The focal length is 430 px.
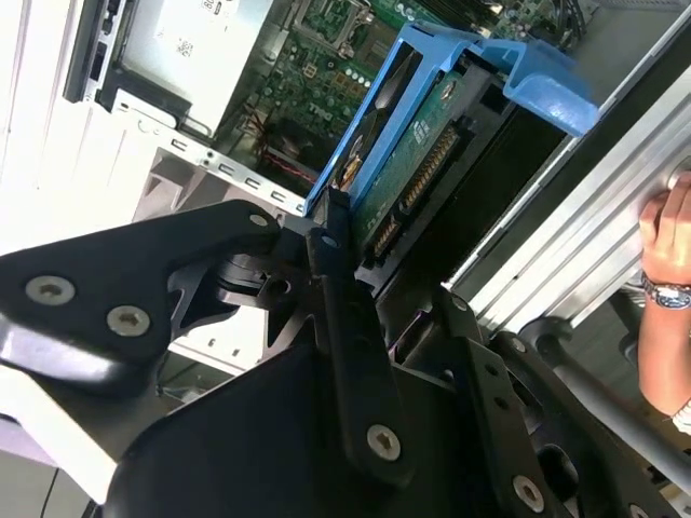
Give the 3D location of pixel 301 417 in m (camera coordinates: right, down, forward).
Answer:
(-0.007, 0.026, 0.070)

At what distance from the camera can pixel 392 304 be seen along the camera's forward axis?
13.5 cm

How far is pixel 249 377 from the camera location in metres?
0.072

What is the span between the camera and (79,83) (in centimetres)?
29.3

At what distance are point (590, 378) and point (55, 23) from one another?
0.749m

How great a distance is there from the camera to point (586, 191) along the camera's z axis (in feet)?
1.709

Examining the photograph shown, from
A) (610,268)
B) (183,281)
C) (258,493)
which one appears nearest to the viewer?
(258,493)

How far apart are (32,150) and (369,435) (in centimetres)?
58.5

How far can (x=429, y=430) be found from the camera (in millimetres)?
79

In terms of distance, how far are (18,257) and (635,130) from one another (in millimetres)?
581

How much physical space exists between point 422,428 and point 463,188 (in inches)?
2.69

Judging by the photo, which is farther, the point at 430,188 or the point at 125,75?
the point at 125,75

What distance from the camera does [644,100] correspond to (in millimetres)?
294

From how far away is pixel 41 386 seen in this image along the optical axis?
62 mm

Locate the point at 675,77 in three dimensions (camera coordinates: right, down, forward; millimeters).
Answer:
(224, -121, 285)

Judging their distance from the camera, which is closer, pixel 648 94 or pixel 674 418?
pixel 648 94

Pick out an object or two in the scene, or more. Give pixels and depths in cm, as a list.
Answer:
- disk (422, 161): 12.2 cm

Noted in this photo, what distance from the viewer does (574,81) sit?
100mm
